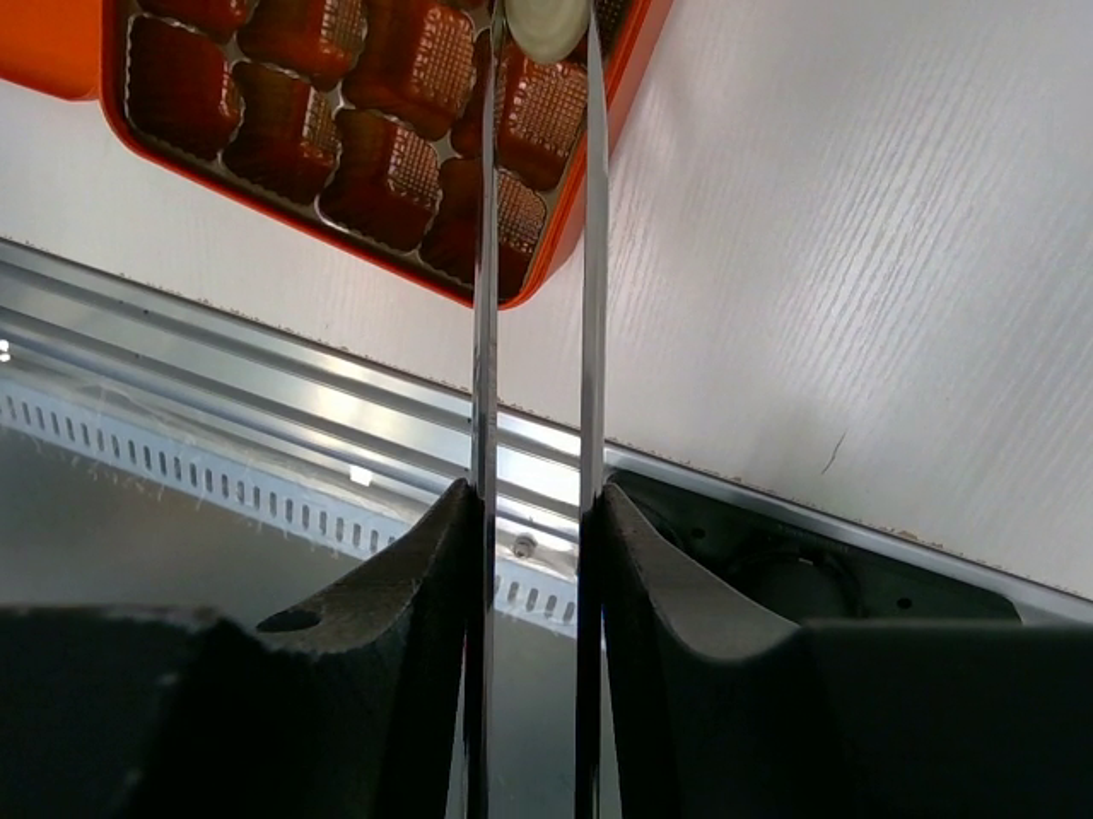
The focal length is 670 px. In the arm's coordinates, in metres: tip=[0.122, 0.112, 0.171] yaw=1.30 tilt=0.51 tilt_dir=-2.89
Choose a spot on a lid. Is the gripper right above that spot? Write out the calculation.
Lid: pixel (46, 34)
Where the gripper would land: (644, 300)
Gap right in the picture ≈ -0.279 m
Gap up in the picture ≈ 0.104 m
Picture right, in the arm's axes = (cos(yaw), sin(yaw)) = (cos(1.30), sin(1.30)) = (0.267, 0.964)
Picture up, in the arm's axes = (-sin(yaw), cos(yaw)) = (-0.964, 0.267)
Move = gap right · picture right + gap up · picture up = -0.279 · (0.267, 0.964) + 0.104 · (-0.964, 0.267) = (-0.175, -0.241) m
New position = tip + move = (0.122, 0.112) + (-0.175, -0.241) = (-0.053, -0.129) m
Length of the move = √((-0.175)² + (-0.241)²) = 0.298 m
Lined up (within 0.02 m)? 0.298 ≥ 0.02, so no
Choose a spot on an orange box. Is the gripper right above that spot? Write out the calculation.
Orange box: pixel (354, 128)
Where the gripper would land: (644, 300)
Gap right in the picture ≈ -0.106 m
Gap up in the picture ≈ 0.069 m
Picture right, in the arm's axes = (cos(yaw), sin(yaw)) = (cos(1.30), sin(1.30)) = (0.267, 0.964)
Picture up, in the arm's axes = (-sin(yaw), cos(yaw)) = (-0.964, 0.267)
Move = gap right · picture right + gap up · picture up = -0.106 · (0.267, 0.964) + 0.069 · (-0.964, 0.267) = (-0.095, -0.084) m
New position = tip + move = (0.122, 0.112) + (-0.095, -0.084) = (0.027, 0.028) m
Length of the move = √((-0.095)² + (-0.084)²) = 0.127 m
Lined up (within 0.02 m)? 0.127 ≥ 0.02, so no
